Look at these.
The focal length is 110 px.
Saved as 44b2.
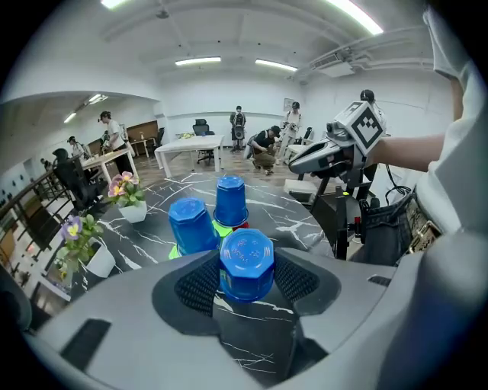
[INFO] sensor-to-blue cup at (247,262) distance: 82 mm.
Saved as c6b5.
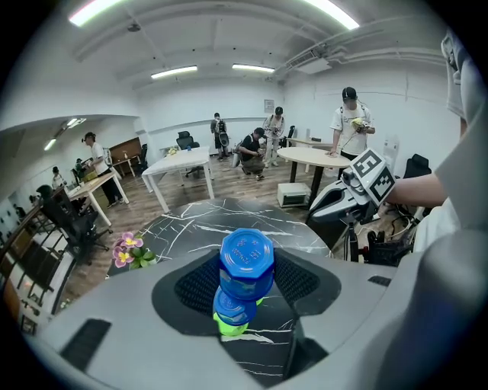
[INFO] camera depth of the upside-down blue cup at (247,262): 82 mm.
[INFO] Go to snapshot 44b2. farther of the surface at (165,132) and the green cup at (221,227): The surface at (165,132).
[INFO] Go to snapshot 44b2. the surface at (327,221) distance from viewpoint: 802 mm.
